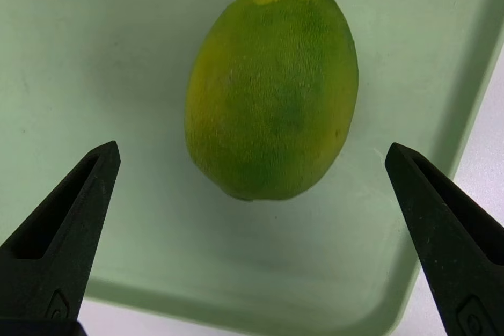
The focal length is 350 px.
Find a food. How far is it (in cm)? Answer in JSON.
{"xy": [274, 78], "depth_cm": 10.9}
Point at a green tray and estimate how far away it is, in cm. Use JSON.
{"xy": [33, 64], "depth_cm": 18.4}
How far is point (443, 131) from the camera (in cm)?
16.4
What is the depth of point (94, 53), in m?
0.18
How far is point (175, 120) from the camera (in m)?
0.18
